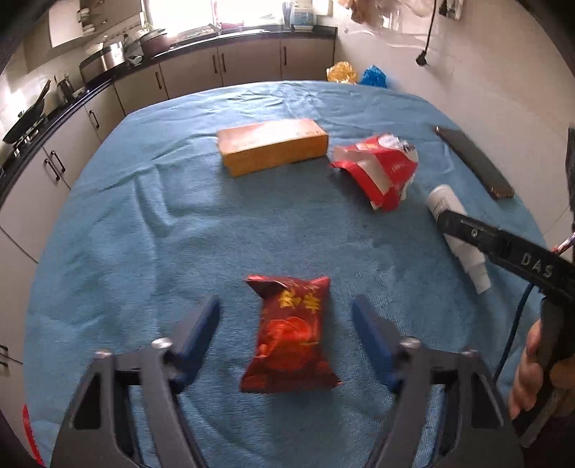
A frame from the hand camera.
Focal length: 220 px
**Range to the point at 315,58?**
1.009 meters

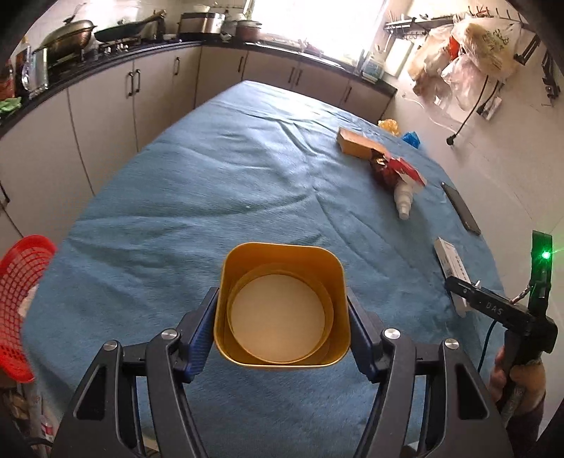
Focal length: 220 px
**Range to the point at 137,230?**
0.153 meters

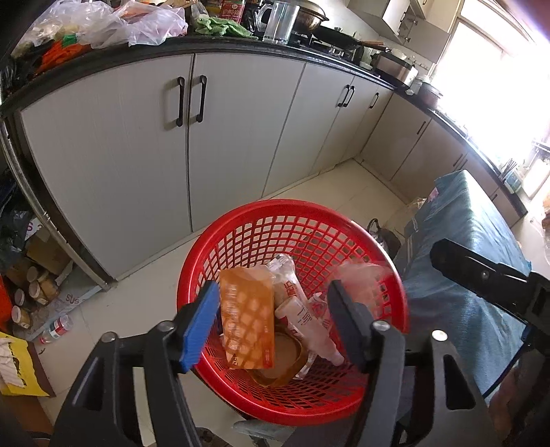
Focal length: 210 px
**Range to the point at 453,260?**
0.088 meters

